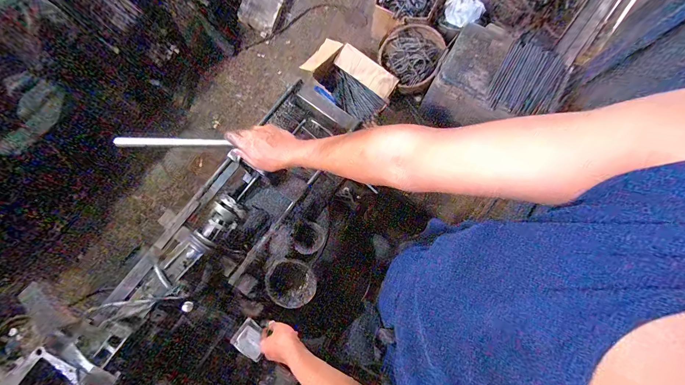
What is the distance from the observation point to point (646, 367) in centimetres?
14.7

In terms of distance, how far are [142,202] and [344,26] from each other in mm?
1353

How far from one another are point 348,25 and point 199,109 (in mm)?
890

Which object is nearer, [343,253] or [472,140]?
[472,140]

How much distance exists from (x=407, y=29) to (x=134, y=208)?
156.7cm

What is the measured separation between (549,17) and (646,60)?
830 mm

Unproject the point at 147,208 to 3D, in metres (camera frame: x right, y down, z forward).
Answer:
(-0.941, 0.079, 1.396)

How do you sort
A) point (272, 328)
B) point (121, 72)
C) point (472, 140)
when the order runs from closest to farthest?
point (472, 140)
point (272, 328)
point (121, 72)

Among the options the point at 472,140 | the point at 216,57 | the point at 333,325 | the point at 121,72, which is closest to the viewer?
the point at 472,140

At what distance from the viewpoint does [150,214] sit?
140.6 cm

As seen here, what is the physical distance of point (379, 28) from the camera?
1481mm

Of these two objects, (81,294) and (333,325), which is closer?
(333,325)

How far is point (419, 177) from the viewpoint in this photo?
34.7 centimetres

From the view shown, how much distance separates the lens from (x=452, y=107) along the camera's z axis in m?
1.34

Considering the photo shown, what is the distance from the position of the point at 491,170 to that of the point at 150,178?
1506mm

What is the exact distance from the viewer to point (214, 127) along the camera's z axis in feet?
4.82

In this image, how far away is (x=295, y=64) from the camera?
1649 mm

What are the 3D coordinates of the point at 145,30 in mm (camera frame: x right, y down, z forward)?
(-838, -690, 1231)

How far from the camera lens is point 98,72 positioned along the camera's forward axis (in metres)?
1.15

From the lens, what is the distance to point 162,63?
4.284 feet

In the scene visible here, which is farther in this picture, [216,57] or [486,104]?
[216,57]

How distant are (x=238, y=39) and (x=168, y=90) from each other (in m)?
0.45

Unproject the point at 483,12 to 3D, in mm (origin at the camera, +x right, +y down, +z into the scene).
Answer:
(730, -934, 1505)
